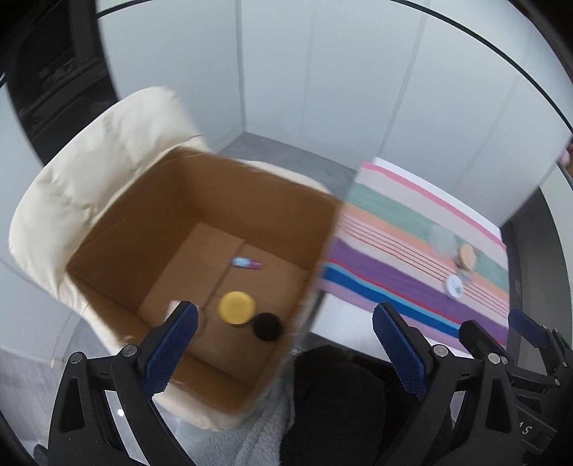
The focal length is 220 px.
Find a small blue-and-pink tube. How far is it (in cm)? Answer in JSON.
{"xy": [247, 264], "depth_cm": 43.5}
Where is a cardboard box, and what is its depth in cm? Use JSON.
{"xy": [201, 258], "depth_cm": 44.6}
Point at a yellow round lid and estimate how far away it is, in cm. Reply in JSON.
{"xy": [236, 307], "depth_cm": 34.2}
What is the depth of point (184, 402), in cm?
22.0
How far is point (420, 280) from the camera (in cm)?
40.6
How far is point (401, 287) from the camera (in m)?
0.40
